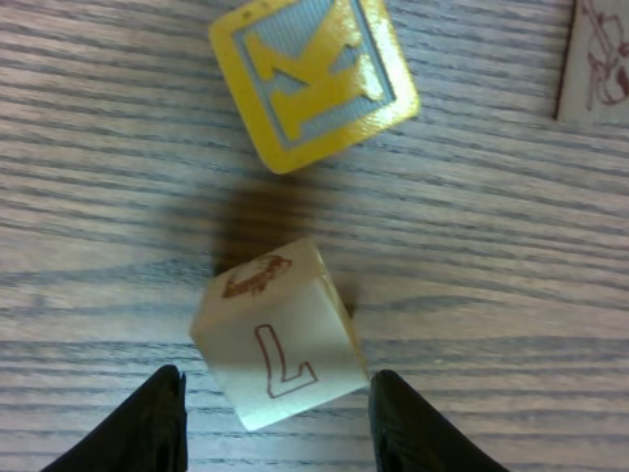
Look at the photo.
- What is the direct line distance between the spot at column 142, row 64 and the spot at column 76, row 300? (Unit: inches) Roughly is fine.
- 3 inches
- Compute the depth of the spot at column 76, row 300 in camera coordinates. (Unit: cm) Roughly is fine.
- 12 centimetres
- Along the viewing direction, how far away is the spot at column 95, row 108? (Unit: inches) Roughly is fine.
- 4 inches
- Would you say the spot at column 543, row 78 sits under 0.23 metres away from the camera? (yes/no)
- yes
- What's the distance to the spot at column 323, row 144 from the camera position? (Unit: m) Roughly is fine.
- 0.08 metres
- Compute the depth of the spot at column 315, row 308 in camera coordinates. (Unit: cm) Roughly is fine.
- 9 centimetres
